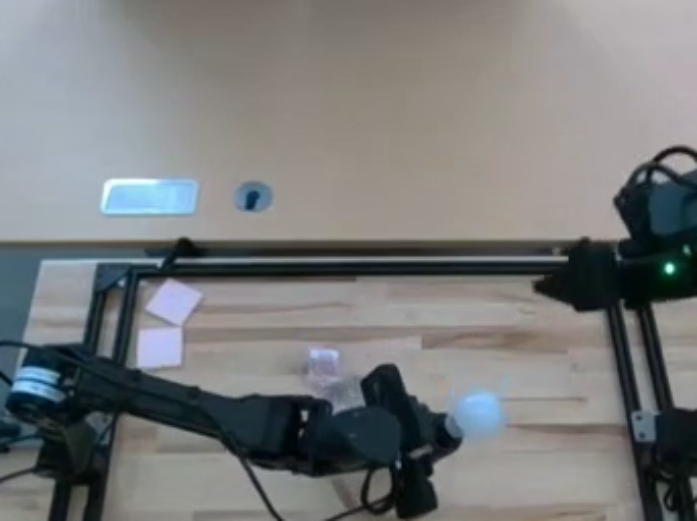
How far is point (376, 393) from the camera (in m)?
0.807
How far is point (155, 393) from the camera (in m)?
0.670
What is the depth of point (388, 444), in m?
0.669
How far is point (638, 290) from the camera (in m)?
0.603
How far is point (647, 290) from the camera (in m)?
0.598
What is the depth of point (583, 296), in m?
0.571
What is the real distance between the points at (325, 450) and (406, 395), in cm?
11.7
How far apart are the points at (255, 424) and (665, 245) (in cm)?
43.5
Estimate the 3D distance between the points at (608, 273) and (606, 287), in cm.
1.4
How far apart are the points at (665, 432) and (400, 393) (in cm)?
42.7
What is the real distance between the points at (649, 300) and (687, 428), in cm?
35.9
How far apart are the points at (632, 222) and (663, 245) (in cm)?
3.5
